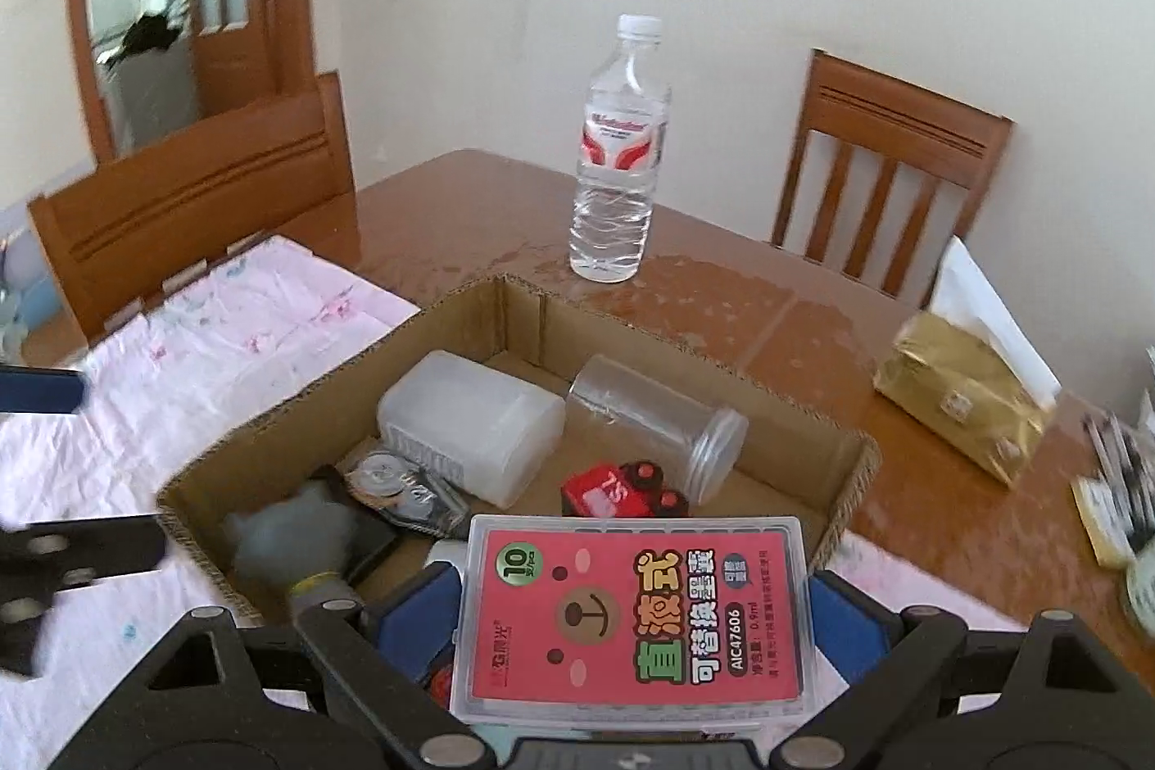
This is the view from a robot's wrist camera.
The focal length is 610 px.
Operator: In terms of depth, which comes first from the camera: the red label at 579,616 or the cardboard box at 807,468? Answer in a sentence.
Robot: Looking at the red label at 579,616 and the cardboard box at 807,468, the camera sits closer to the red label.
Operator: How much does the red label at 579,616 measure along its longest side (centimeters)? Answer in a sentence.
Robot: The physical length of the red label at 579,616 comes to roughly 7.1 cm.
